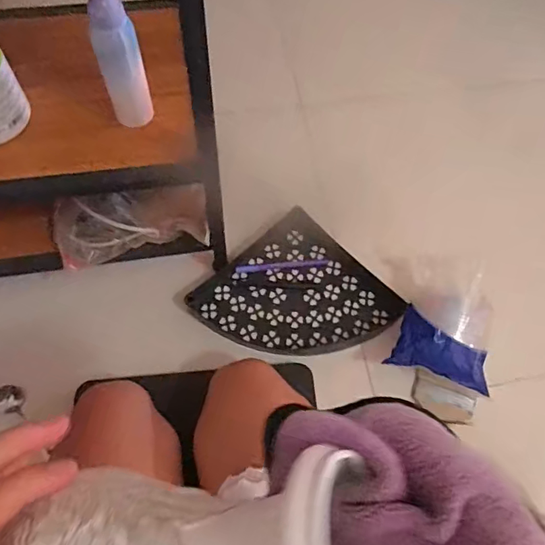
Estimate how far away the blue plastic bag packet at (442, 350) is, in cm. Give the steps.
Opposite edges: (382, 362), (489, 397)
Physical size ≈ 16.3 cm
Size in pixels = √((489 − 382)² + (397 − 362)²) = 113 px
Focal length ≈ 490 px
Distance from the camera = focal length × physical size / size in pixels = 490 × 16.3 / 113 = 70.7 cm
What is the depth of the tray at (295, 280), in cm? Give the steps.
Opposite edges: (255, 240), (367, 341)
Physical size ≈ 24.9 cm
Size in pixels = √((367 − 255)² + (341 − 240)²) = 151 px
Distance from the camera = focal length × physical size / size in pixels = 490 × 24.9 / 151 = 80.8 cm
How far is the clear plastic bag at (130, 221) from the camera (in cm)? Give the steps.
Opposite edges: (53, 235), (207, 218)
Physical size ≈ 21.5 cm
Size in pixels = √((207 − 53)² + (235 − 218)²) = 155 px
Distance from the camera = focal length × physical size / size in pixels = 490 × 21.5 / 155 = 68.0 cm
